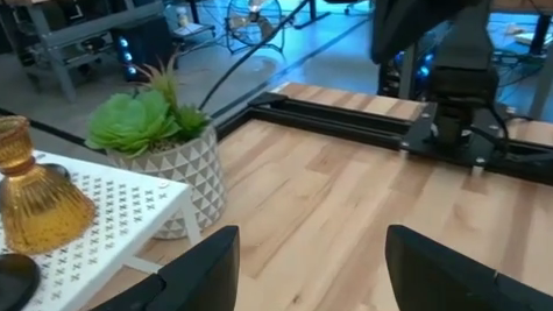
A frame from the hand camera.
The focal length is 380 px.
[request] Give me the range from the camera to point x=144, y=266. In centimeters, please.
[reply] 44.4 cm
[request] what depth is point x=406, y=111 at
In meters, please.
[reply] 0.722 m
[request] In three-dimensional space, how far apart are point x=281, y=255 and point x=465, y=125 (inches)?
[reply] 12.9 in
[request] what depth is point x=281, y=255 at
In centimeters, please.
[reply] 44.5 cm
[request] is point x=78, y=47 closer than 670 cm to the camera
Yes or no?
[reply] Yes
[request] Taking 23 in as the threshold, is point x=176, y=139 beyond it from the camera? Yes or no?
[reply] No
